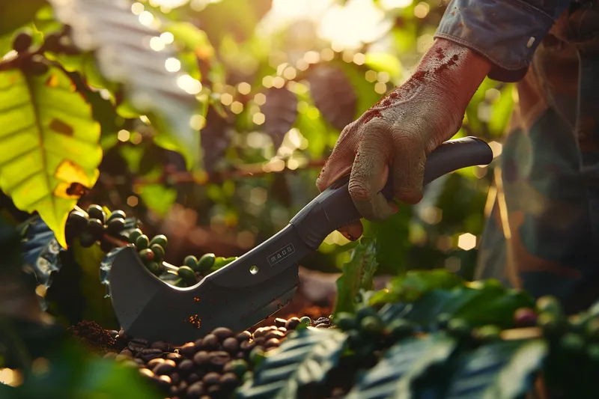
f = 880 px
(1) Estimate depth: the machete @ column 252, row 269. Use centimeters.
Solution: 89.8
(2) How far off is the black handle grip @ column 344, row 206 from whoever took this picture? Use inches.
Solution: 36.3
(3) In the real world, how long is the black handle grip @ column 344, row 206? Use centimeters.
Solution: 21.8
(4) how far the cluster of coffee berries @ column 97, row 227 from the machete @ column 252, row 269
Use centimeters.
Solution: 18.8
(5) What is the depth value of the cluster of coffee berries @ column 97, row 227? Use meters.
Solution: 0.960
